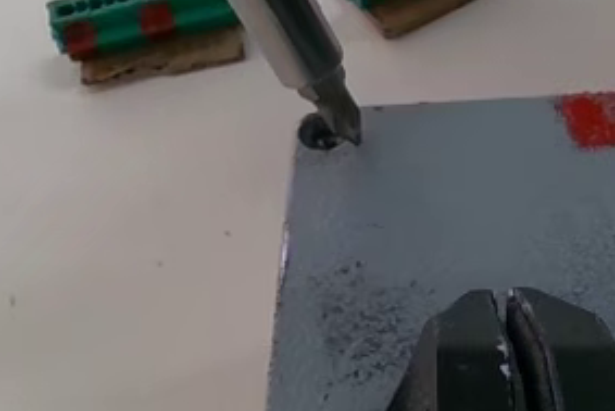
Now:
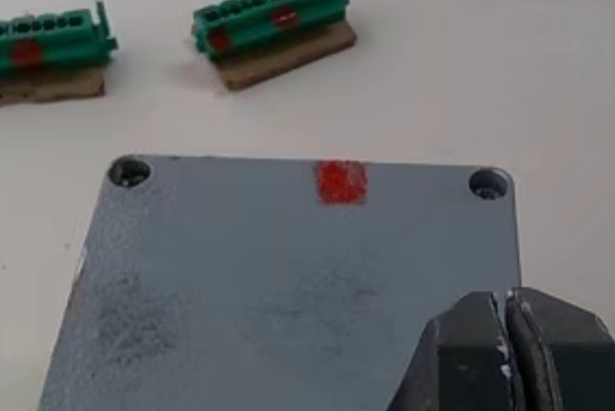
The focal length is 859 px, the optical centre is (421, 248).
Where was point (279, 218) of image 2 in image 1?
[528, 172]
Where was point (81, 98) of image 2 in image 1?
[220, 65]
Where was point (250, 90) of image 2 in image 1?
[411, 37]
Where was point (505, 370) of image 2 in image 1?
on the gripper
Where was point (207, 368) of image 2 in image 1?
hidden
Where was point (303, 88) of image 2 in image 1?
[470, 28]
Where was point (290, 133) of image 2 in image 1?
[463, 82]
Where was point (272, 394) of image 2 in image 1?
hidden
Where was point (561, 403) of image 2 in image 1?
on the gripper
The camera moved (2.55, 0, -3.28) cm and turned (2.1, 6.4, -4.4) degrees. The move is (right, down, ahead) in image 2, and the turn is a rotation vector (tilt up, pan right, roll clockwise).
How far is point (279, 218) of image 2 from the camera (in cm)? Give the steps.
Match in image 1: (528, 172)
Lens distortion: small
With the camera's turn undone = (528, 172) rotated by (-2.1, -6.4, 4.4) degrees = (436, 209)
Shift in x = 436 − 279 = 157 px
Pixels from centre = 436 − 421 = 15 px
Depth = (focal length × move right − pixels from centre × move ahead) / shift = (859 × 2.55 − 15 × (-3.28)) / 157 = (2190.45 − (-49.2)) / 157 = 2239.65 / 157 = 14.3 cm
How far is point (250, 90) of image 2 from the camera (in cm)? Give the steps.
Match in image 1: (411, 37)
Lens distortion: small
With the camera's turn undone = (411, 37) rotated by (-2.1, -6.4, 4.4) degrees = (330, 65)
Shift in x = 330 − 250 = 80 px
Pixels from centre = 330 − 421 = -91 px
Depth = (focal length × move right − pixels from centre × move ahead) / shift = (859 × 2.55 − (-91) × (-3.28)) / 80 = (2190.45 − 298.48) / 80 = 1891.97 / 80 = 23.6 cm
